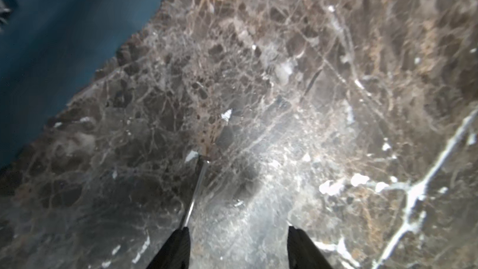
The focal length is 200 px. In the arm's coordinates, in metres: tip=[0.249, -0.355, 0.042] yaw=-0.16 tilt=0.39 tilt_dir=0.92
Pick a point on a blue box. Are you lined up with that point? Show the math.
Blue box: pixel (39, 46)
Where the gripper would land: (232, 210)
Offset right in the image ≈ -0.085 m
Offset up in the image ≈ 0.083 m
Image right, in the arm's axes = (cos(yaw), sin(yaw)) = (cos(-0.16), sin(-0.16)) = (0.987, -0.159)
Image up, in the arm's axes = (-sin(yaw), cos(yaw)) = (0.159, 0.987)
Move = offset right × image right + offset up × image up = -0.085 × (0.987, -0.159) + 0.083 × (0.159, 0.987) = (-0.071, 0.095) m
Goal = tip + move = (0.249, -0.355) + (-0.071, 0.095) = (0.178, -0.260) m
Length of the move = √((-0.071)² + 0.095²) = 0.119 m
Lined up (within 0.02 m)? 0.119 ≥ 0.02, so no
